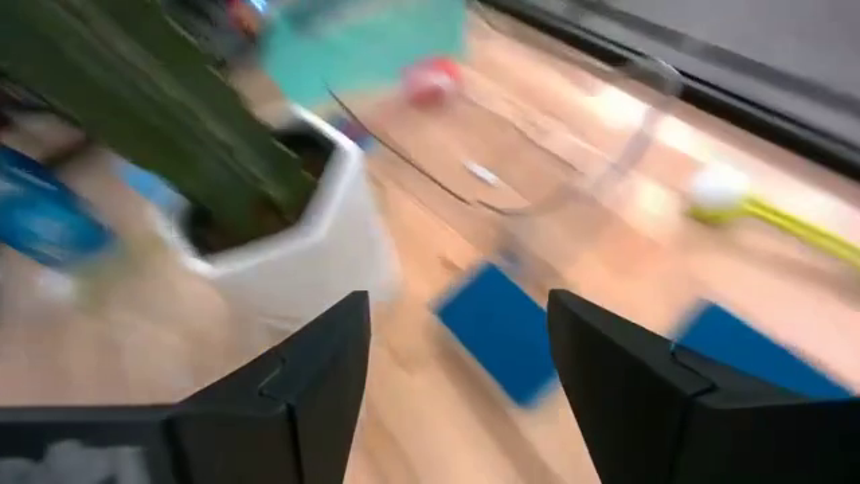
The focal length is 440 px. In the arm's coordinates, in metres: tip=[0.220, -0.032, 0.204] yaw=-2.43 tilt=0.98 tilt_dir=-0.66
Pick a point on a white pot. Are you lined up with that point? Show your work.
White pot: at (288, 274)
Where the gripper would land if it went straight down: (533, 448)
Error right in the image ≈ -0.137 m
Error up in the image ≈ 0.093 m
Image right, in the arm's axes = (cos(yaw), sin(yaw)) = (cos(-2.43), sin(-2.43)) = (-0.757, -0.653)
Image up, in the arm's axes = (-sin(yaw), cos(yaw)) = (0.653, -0.757)
Move = error right × image right + error up × image up = -0.137 × (-0.757, -0.653) + 0.093 × (0.653, -0.757) = (0.164, 0.019) m
Goal = tip + move = (0.220, -0.032) + (0.164, 0.019) = (0.384, -0.013) m
Distance to move = √(0.164² + 0.019²) = 0.165 m
Lined up (within 0.02 m)? 0.165 ≥ 0.02, so no
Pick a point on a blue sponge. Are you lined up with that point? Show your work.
Blue sponge: at (491, 315)
Where the gripper would land if it went straight down: (533, 448)
Error right in the image ≈ -0.020 m
Error up in the image ≈ 0.094 m
Image right, in the arm's axes = (cos(yaw), sin(yaw)) = (cos(-2.43), sin(-2.43)) = (-0.757, -0.653)
Image up, in the arm's axes = (-sin(yaw), cos(yaw)) = (0.653, -0.757)
Move = error right × image right + error up × image up = -0.020 × (-0.757, -0.653) + 0.094 × (0.653, -0.757) = (0.077, -0.058) m
Goal = tip + move = (0.220, -0.032) + (0.077, -0.058) = (0.297, -0.090) m
Distance to move = √(0.077² + (-0.058)²) = 0.096 m
Lined up (within 0.02 m)? 0.096 ≥ 0.02, so no
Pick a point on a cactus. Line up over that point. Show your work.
Cactus: at (97, 53)
Where the gripper would land if it went straight down: (533, 448)
Error right in the image ≈ -0.149 m
Error up in the image ≈ 0.123 m
Image right, in the arm's axes = (cos(yaw), sin(yaw)) = (cos(-2.43), sin(-2.43)) = (-0.757, -0.653)
Image up, in the arm's axes = (-sin(yaw), cos(yaw)) = (0.653, -0.757)
Move = error right × image right + error up × image up = -0.149 × (-0.757, -0.653) + 0.123 × (0.653, -0.757) = (0.193, 0.004) m
Goal = tip + move = (0.220, -0.032) + (0.193, 0.004) = (0.413, -0.028) m
Distance to move = √(0.193² + 0.004²) = 0.193 m
Lined up already (within 0.02 m)? 0.193 ≥ 0.02, so no
